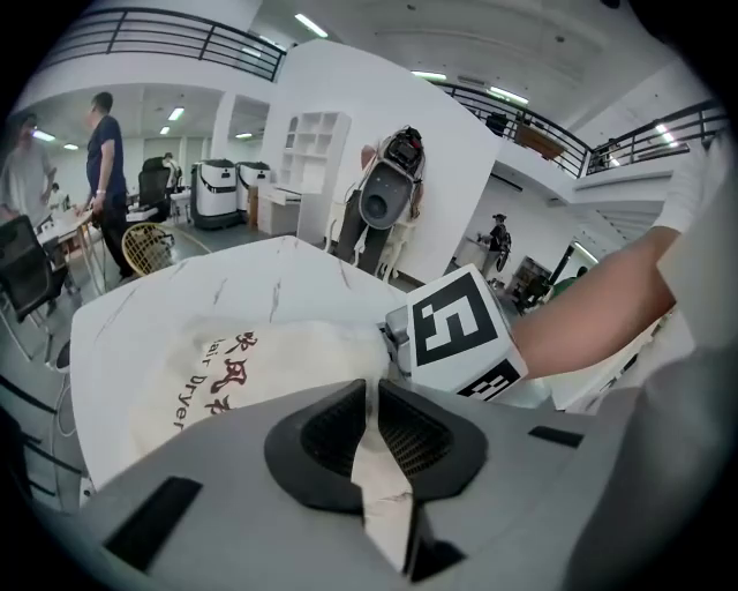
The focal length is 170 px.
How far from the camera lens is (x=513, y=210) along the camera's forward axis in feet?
11.078

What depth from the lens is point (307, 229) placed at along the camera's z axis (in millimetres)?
2295

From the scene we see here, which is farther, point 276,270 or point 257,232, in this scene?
point 257,232

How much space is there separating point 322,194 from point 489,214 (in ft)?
13.187

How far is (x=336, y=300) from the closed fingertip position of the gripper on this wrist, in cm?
30.9

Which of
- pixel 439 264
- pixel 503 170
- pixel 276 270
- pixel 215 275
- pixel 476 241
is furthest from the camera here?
pixel 476 241

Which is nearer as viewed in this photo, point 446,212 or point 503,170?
point 446,212

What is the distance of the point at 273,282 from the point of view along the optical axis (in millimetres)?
381

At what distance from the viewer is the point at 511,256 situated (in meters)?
3.836

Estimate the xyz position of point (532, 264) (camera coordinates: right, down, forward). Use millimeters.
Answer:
(4188, -769, 3533)

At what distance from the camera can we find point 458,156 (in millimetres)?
1582

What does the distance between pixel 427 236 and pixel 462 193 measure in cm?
68.6

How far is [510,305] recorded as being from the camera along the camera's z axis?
340.9cm

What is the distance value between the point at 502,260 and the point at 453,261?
121.6 cm

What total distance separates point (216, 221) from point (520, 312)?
244.80 inches

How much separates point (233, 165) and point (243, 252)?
2.994 meters

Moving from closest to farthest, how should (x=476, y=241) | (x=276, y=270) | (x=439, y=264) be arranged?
(x=276, y=270) < (x=439, y=264) < (x=476, y=241)

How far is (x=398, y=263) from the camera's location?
243.7 cm

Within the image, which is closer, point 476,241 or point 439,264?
point 439,264

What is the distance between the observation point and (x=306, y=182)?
2.399 meters

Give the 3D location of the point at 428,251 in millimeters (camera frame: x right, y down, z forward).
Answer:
(761, -576, 2207)

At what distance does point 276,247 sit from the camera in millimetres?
521

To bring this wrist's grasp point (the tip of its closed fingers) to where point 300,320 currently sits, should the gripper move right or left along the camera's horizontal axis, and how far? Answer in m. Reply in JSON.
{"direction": "left", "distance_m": 0.143}

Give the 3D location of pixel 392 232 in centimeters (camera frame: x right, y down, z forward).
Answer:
(24.0, -68.4, 185.1)

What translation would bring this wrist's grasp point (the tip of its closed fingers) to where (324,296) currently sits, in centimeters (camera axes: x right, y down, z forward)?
(-11.7, -5.0, 29.3)

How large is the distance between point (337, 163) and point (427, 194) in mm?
1340
